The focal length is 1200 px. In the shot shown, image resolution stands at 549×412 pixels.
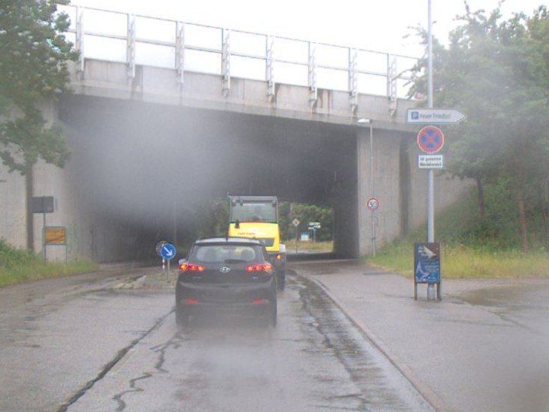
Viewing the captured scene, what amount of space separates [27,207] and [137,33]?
9.03 m

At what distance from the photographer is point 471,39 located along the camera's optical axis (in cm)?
5838

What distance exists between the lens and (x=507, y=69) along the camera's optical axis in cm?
4606

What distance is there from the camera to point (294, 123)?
61.7m

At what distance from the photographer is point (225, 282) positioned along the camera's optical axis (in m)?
19.6

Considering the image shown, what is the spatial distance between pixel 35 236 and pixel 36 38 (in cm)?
1163

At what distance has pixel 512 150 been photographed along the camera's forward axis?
2026 inches

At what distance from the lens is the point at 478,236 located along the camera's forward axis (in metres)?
59.4

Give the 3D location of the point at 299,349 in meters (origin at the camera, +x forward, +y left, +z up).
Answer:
(15.84, -0.32, -1.81)

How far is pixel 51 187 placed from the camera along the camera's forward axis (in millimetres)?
53492

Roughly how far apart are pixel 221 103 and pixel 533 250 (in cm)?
1737

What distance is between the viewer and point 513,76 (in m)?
47.4

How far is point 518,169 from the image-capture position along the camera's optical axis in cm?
4753

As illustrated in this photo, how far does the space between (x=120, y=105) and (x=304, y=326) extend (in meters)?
37.9

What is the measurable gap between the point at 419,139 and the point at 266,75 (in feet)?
105

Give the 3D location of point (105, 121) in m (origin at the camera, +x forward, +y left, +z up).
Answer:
(59.71, 8.43, 4.00)

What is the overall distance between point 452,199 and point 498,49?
64.1 feet

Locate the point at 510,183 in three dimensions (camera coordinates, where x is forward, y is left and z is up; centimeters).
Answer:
(5467, -1074, 99)
